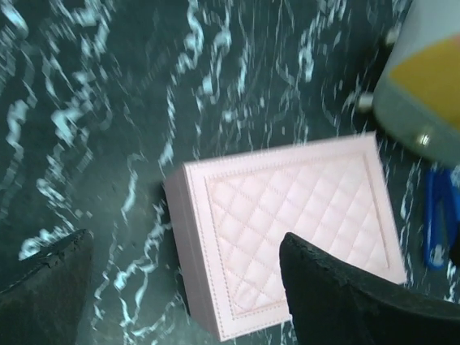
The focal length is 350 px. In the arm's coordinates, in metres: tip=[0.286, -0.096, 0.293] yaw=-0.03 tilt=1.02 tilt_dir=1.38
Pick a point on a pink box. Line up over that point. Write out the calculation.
Pink box: pixel (305, 190)
Where the gripper would land: (126, 241)
Error right in the image: about 0.173 m
Error up in the image: about 0.053 m
Image right, in the arm's axes = (cos(yaw), sin(yaw)) = (cos(-0.03), sin(-0.03)) = (1.000, -0.030)
Image up, in the arm's axes = (-sin(yaw), cos(yaw)) = (0.030, 1.000)
Move = error right * image right + error up * image up = 0.173 * (1.000, -0.030) + 0.053 * (0.030, 1.000) = (0.175, 0.048) m
Goal = tip + move = (0.286, -0.096) + (0.175, 0.048) = (0.461, -0.048) m
Length of the move = sqrt(0.175^2 + 0.048^2) = 0.181 m
Lined up to begin with (within 0.02 m)? 0.181 >= 0.02, so no
